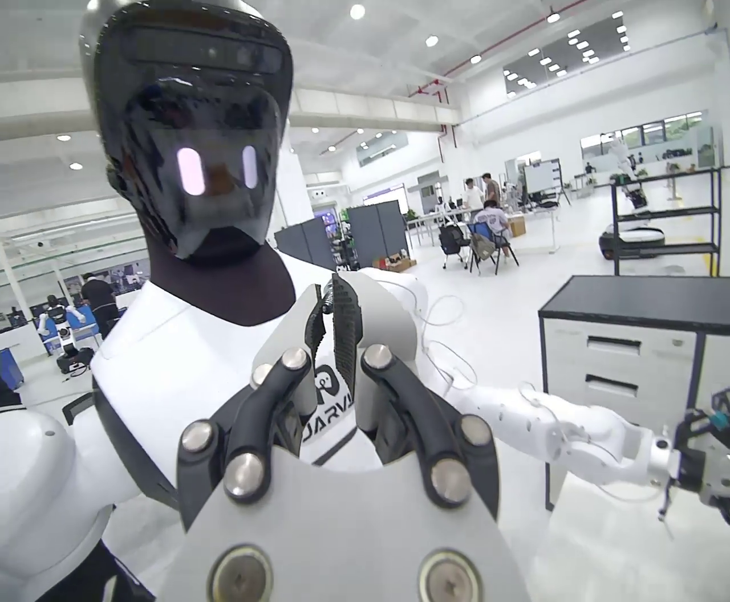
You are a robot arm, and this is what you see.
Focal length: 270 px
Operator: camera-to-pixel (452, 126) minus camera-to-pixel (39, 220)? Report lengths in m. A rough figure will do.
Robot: 2.0
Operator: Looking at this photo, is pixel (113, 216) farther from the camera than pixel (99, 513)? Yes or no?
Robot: Yes
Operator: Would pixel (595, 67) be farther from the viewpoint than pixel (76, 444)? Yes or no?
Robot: Yes
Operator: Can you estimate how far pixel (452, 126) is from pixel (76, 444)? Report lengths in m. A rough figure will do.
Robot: 8.4
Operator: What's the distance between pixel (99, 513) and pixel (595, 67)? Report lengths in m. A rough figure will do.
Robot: 7.8
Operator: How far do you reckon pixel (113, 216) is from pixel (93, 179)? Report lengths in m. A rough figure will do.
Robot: 0.7
